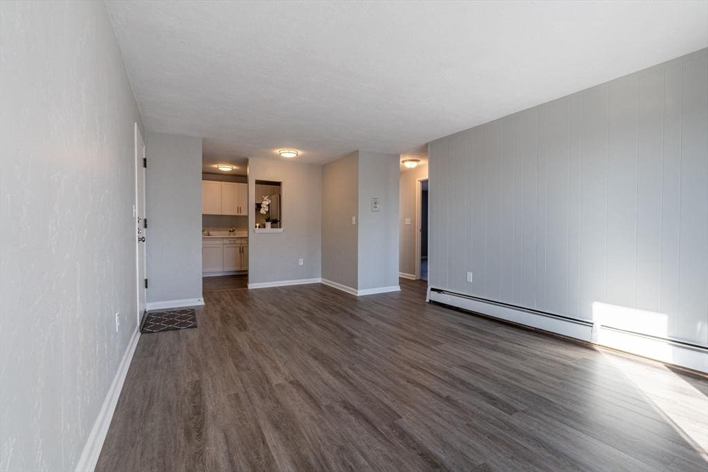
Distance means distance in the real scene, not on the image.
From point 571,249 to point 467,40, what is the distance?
7.63 ft

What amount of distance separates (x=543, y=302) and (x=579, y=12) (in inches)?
107

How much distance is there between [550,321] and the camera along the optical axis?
11.5ft

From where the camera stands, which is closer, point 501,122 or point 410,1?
point 410,1

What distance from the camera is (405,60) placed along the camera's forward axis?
8.52ft

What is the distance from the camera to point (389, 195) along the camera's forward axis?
5.93 meters

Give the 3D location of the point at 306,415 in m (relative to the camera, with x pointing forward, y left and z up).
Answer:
(1.95, 0.28, -1.08)

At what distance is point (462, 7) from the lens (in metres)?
1.99

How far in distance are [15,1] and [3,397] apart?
0.99 metres

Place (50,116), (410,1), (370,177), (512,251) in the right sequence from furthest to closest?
1. (370,177)
2. (512,251)
3. (410,1)
4. (50,116)

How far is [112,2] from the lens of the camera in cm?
192

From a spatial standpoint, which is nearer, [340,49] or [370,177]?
[340,49]

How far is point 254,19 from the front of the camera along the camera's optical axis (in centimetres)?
209

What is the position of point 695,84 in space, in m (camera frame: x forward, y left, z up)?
(2.56, -2.70, 1.19)

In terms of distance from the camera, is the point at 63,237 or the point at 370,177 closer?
the point at 63,237

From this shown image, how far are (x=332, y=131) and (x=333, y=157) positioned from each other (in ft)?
5.47

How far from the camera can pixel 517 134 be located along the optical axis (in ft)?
12.6

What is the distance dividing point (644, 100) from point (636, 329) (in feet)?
6.60

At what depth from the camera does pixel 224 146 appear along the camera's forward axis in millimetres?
5223

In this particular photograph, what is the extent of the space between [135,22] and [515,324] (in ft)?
14.7

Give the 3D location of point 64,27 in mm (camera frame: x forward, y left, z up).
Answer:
(1252, 1115, 802)

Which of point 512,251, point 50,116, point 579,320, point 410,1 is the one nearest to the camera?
point 50,116

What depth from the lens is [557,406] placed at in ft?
6.80
